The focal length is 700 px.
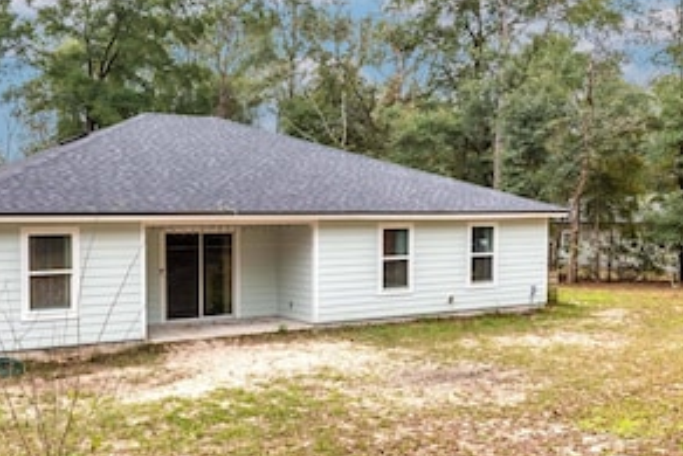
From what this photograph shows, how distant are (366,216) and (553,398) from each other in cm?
557

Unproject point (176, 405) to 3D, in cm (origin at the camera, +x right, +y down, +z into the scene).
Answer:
(-180, 193, 739)

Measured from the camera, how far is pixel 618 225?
25.4 m

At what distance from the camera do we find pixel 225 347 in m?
11.0

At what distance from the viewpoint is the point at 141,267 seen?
10877 mm

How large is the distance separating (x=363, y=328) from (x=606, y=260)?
620 inches

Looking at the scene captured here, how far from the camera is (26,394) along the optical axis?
767 cm

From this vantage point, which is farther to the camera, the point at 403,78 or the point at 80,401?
the point at 403,78

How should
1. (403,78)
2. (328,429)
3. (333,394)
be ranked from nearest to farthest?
(328,429)
(333,394)
(403,78)

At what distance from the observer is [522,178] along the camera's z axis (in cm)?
2534

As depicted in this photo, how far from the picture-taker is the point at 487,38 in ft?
99.0

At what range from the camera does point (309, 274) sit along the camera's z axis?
509 inches

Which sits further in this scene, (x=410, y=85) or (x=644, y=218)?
(x=410, y=85)

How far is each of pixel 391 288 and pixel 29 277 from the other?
6897 millimetres

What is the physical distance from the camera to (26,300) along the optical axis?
31.6 feet

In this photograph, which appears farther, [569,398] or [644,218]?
[644,218]

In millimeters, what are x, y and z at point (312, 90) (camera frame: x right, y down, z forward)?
(-1353, -5630, 29108)

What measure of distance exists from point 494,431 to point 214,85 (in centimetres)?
2503

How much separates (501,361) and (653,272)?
17306 millimetres

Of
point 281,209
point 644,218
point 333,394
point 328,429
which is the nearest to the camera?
point 328,429

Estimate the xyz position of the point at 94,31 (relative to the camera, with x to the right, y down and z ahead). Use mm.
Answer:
(-9284, -7390, 25291)

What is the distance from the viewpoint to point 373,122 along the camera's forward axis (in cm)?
2903

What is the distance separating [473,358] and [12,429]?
6.54m
